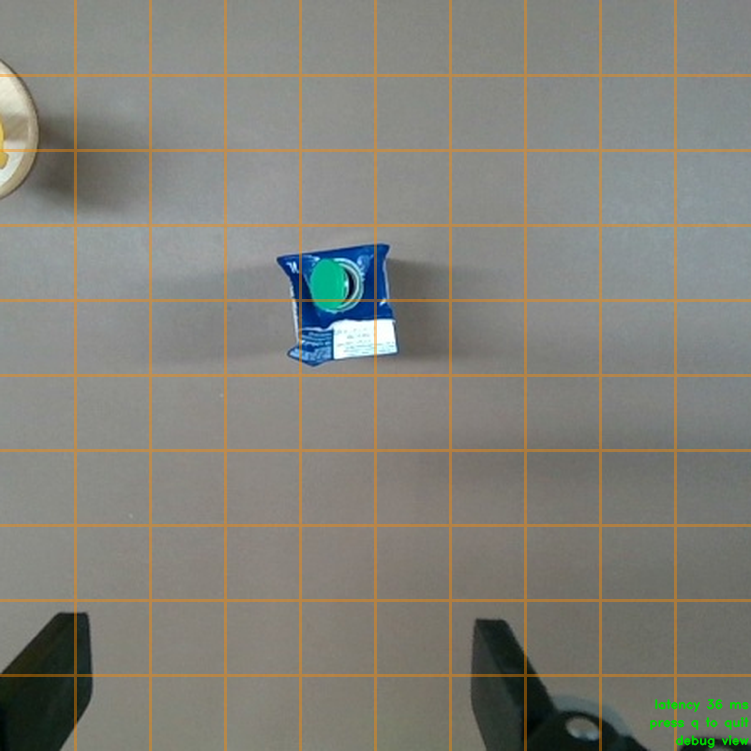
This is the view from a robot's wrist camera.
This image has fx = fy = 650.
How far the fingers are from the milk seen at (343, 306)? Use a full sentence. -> From the end effector fingertips to the milk seen at (343, 306) it is 25.9 cm.
